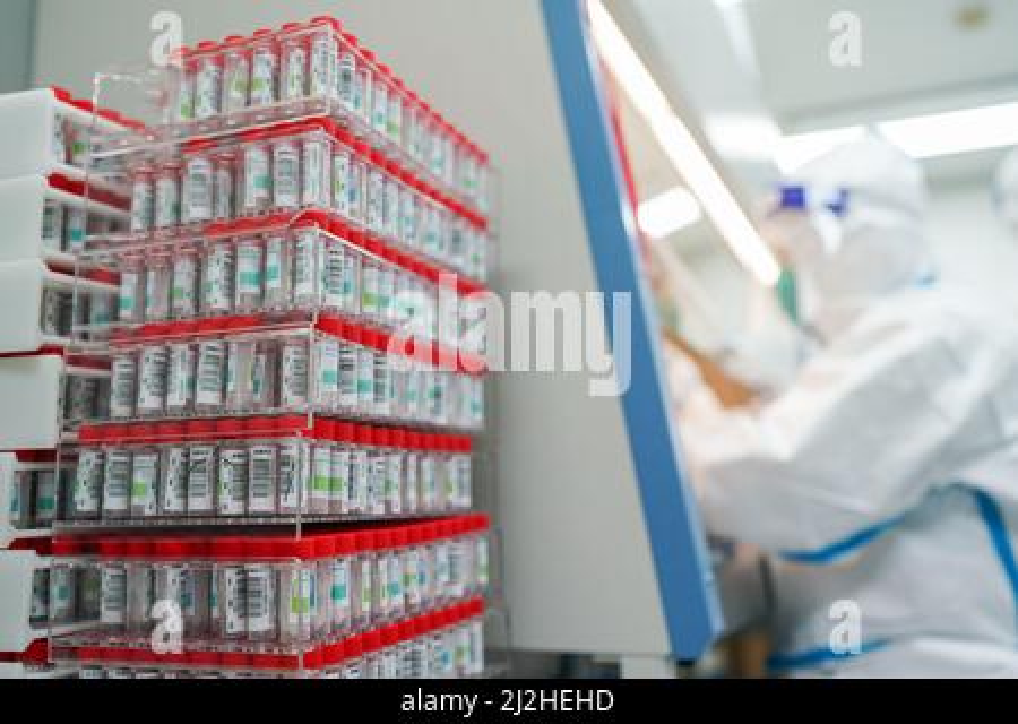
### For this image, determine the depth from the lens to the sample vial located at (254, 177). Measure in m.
The camera is 1.052 m from the sample vial located at (254, 177).

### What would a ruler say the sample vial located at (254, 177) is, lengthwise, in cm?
I'd say 7.0 cm.

